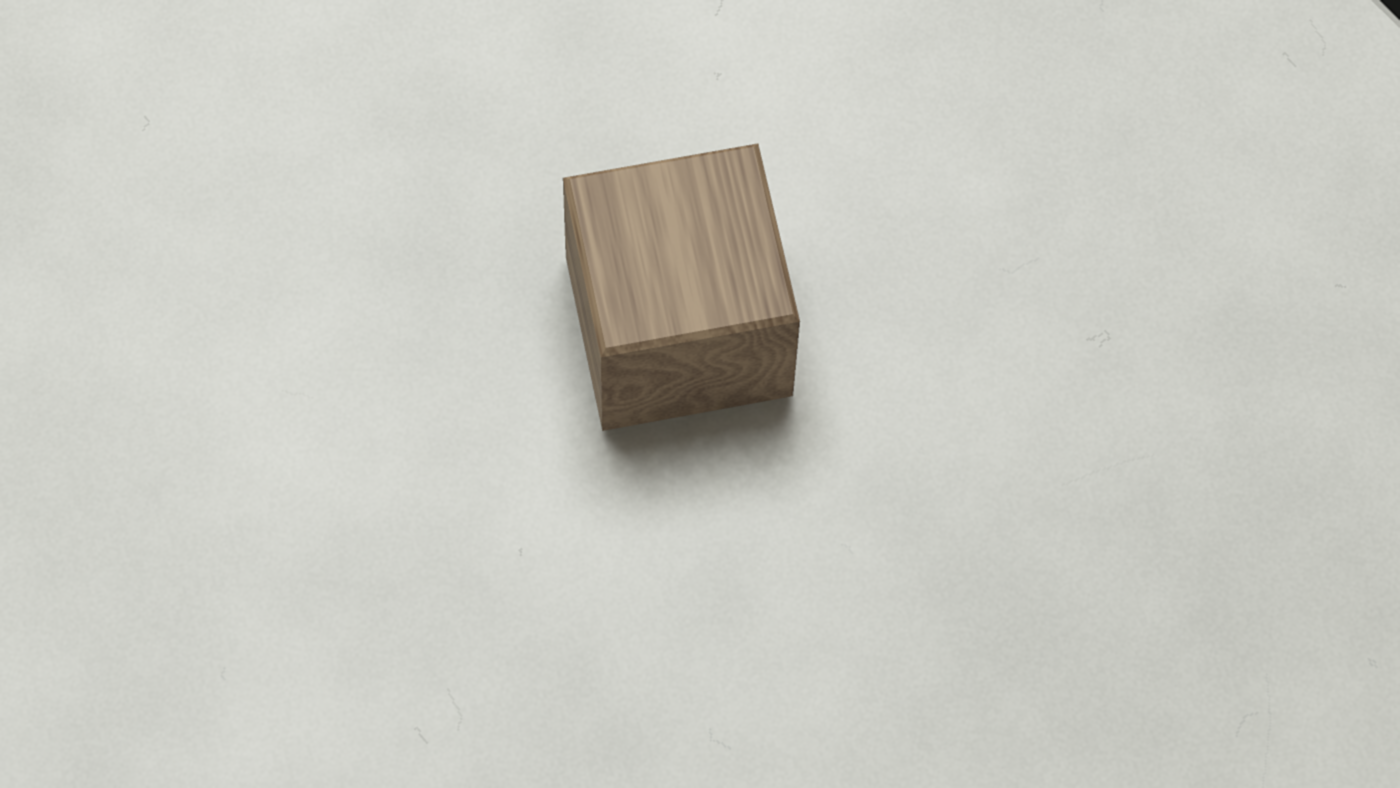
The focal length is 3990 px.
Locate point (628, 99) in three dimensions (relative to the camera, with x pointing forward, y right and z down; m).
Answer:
(0.626, -0.011, -0.046)

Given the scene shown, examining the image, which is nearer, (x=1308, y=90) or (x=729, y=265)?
(x=729, y=265)

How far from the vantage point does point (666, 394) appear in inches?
23.42

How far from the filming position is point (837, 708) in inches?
23.11

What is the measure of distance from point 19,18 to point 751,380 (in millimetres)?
133

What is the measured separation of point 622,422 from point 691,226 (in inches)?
1.37

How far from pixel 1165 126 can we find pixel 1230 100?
11 mm

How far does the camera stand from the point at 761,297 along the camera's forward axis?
58.0cm

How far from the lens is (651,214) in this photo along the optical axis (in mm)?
585

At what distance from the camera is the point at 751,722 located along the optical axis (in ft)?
1.92

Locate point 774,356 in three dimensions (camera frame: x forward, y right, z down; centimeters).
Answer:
(59.0, 1.1, -0.6)

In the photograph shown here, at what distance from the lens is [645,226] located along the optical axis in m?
0.58

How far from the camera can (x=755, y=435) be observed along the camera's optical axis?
60.4 cm

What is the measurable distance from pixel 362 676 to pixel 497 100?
97mm

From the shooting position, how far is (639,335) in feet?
1.90

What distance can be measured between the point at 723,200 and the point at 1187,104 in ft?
0.28

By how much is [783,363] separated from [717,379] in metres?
0.01

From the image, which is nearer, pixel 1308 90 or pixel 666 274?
pixel 666 274

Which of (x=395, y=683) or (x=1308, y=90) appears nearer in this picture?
(x=395, y=683)

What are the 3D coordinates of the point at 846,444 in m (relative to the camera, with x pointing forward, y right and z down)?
(0.604, 0.022, 0.008)

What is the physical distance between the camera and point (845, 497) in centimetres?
60.0
